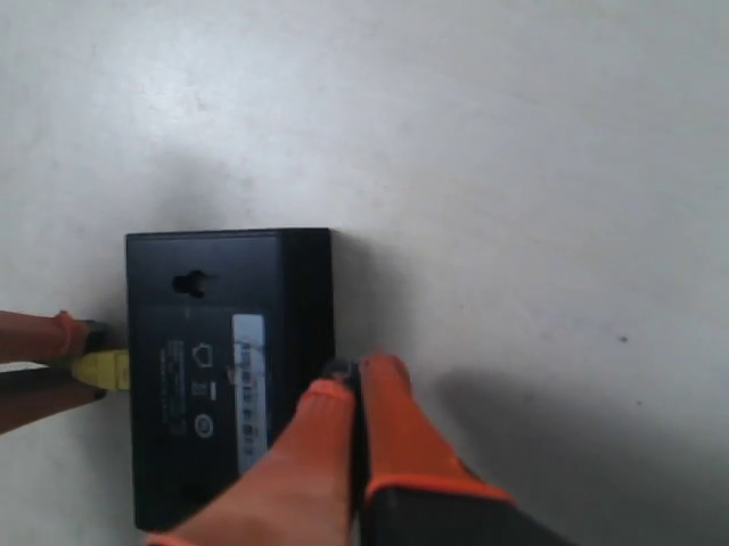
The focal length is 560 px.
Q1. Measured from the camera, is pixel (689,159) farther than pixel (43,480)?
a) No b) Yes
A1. a)

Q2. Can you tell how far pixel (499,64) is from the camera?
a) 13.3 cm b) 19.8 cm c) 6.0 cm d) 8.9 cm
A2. a)

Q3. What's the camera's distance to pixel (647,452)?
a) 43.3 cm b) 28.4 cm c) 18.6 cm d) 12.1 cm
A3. d)

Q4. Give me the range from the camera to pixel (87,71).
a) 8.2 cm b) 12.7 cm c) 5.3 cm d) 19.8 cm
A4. d)

